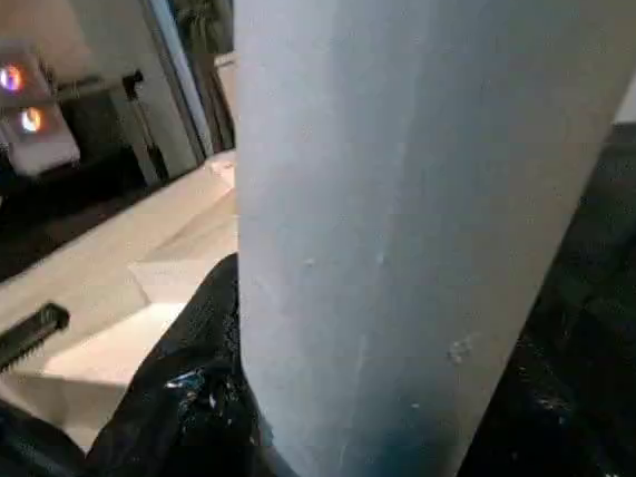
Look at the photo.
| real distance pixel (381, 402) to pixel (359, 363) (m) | 0.008 |
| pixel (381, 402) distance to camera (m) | 0.060 |
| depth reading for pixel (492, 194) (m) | 0.048 |
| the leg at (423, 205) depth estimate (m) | 0.048 |
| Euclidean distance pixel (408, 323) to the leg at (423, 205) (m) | 0.016 |
